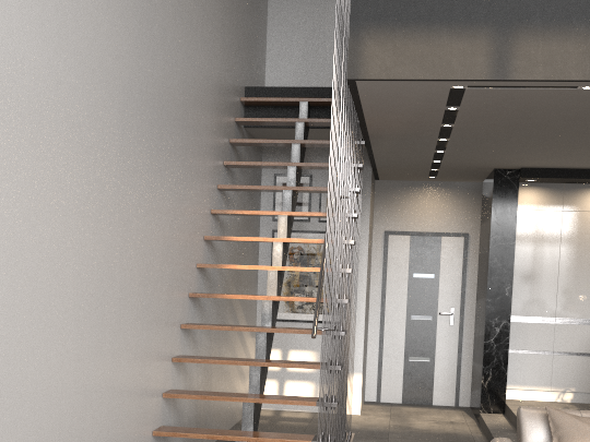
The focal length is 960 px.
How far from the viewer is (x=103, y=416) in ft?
16.5

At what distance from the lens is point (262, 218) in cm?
1049

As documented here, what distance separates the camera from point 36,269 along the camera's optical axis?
13.5ft

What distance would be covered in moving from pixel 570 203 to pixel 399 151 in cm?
238

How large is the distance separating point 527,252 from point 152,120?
5516mm

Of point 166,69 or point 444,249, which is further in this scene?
point 444,249

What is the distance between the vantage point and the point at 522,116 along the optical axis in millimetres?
6912

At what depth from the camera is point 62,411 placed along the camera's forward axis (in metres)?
4.42

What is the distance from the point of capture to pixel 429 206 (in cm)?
1149

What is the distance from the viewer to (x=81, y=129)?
4.68 meters

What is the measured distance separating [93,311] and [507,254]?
6039 mm

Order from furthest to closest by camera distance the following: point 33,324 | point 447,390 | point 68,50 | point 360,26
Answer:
1. point 447,390
2. point 360,26
3. point 68,50
4. point 33,324

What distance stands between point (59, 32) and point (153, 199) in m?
1.79

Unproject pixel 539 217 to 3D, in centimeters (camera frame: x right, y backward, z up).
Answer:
(256, -1030, 1)

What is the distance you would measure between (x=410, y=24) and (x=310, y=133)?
383cm

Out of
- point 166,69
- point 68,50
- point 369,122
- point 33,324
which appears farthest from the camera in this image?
point 369,122

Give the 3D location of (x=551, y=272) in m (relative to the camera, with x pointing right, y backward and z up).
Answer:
(2.70, -10.25, -0.56)

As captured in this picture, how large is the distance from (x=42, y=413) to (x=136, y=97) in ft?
7.04

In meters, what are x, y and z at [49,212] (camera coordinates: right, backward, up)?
(-1.09, -4.26, 0.04)

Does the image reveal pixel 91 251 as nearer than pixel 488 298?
Yes

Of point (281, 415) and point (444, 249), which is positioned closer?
point (281, 415)

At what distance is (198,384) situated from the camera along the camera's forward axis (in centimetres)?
746

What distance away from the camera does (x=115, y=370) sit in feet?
17.2
